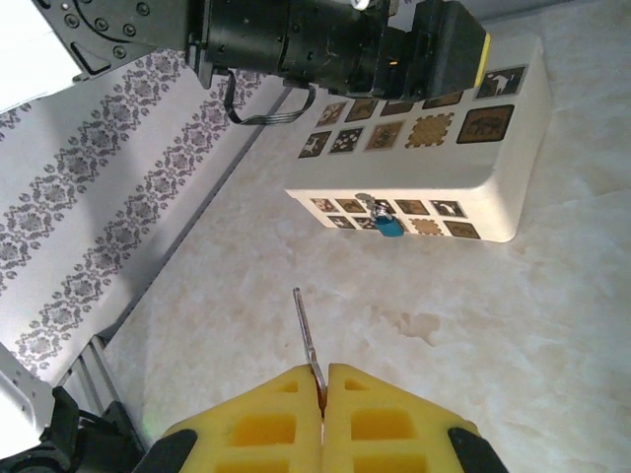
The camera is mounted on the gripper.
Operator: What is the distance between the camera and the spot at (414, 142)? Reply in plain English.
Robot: The camera is separated from the spot at (414, 142) by 36.0 centimetres.
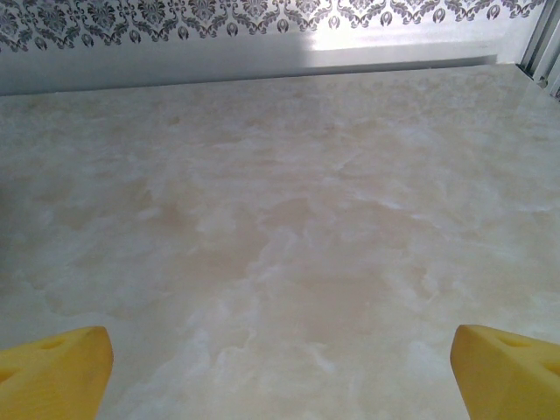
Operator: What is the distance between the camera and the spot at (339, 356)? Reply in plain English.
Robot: The camera is separated from the spot at (339, 356) by 17.2 centimetres.
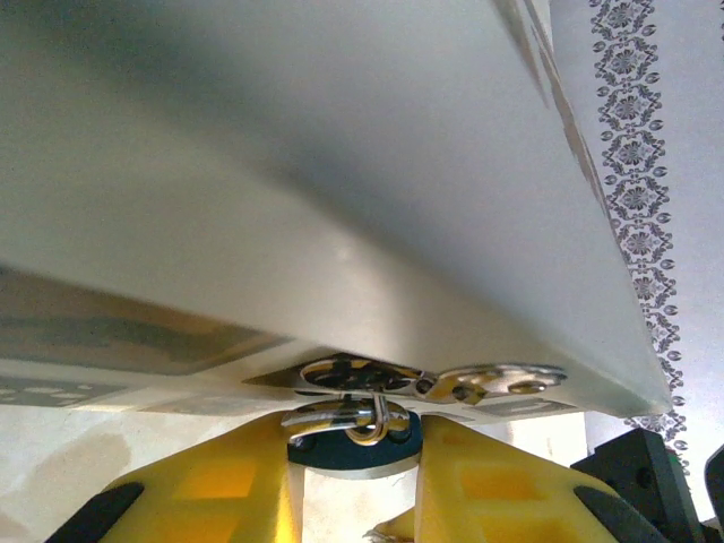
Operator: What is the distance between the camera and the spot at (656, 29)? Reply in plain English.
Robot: The camera is separated from the spot at (656, 29) by 55.3 centimetres.
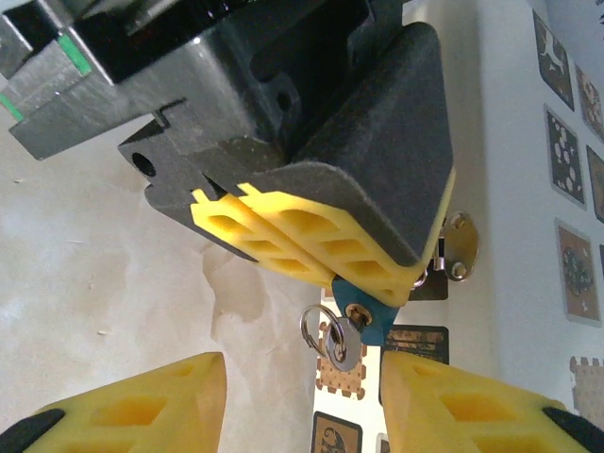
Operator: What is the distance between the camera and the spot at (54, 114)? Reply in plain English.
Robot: The camera is separated from the spot at (54, 114) by 6.8 centimetres.
